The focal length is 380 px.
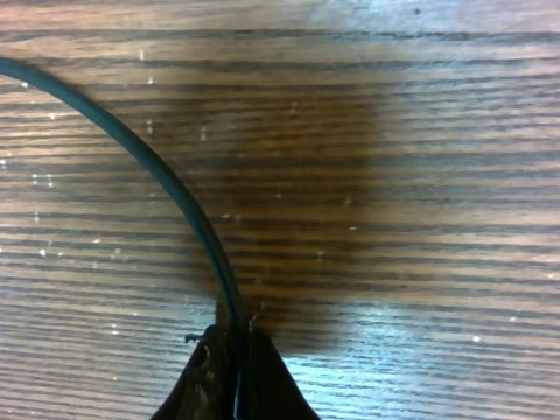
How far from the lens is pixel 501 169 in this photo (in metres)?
0.082

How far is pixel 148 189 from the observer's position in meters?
0.089

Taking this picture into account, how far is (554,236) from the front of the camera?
0.280 ft

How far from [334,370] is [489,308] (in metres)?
0.040

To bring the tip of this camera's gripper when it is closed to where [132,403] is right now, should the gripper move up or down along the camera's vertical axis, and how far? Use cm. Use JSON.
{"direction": "down", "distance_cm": 2.3}

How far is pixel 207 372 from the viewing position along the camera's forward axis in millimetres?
67

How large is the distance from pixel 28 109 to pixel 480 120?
101 millimetres

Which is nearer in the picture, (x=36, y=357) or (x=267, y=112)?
(x=267, y=112)

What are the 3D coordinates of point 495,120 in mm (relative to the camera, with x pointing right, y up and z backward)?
(43, 18, -80)

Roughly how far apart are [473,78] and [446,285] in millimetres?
45

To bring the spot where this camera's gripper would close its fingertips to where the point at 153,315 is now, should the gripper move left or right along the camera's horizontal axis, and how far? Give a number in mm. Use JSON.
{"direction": "left", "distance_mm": 25}

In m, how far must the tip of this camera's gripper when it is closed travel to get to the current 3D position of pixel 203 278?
0.020

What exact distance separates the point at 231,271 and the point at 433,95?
0.195 feet

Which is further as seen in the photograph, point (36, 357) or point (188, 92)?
point (36, 357)

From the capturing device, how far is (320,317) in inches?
3.76

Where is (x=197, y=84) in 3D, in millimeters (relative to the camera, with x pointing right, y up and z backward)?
(-18, 28, -81)

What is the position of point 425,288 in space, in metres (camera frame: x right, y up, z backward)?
(0.033, -0.018, -0.091)

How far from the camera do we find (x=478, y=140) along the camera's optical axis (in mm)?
81

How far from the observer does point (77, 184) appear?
9.0cm

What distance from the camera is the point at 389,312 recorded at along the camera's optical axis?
0.307 ft

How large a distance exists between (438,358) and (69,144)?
0.342 feet

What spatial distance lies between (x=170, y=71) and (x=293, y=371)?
0.264 feet

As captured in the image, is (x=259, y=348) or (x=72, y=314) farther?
(x=72, y=314)

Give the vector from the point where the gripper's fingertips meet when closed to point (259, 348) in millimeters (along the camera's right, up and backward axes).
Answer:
(5, 6, 16)

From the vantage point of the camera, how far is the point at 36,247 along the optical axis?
96 millimetres
